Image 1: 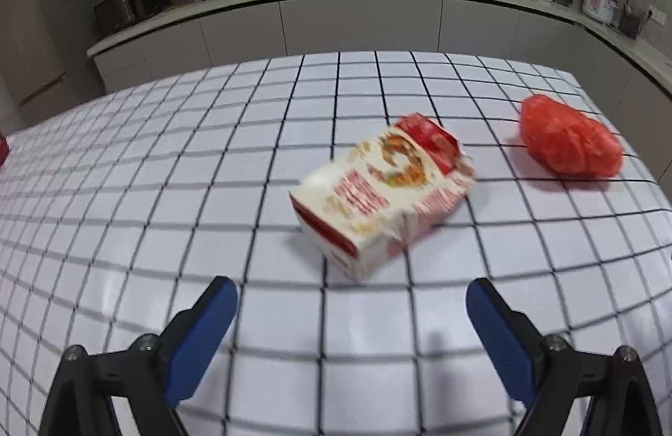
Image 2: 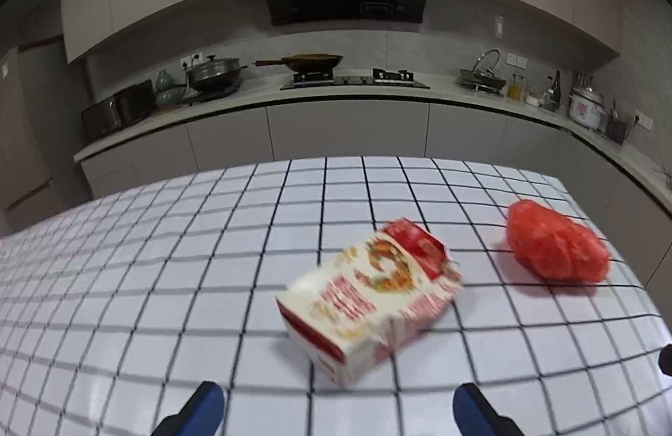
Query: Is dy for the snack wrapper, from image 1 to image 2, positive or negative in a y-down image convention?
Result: positive
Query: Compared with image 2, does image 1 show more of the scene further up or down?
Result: down
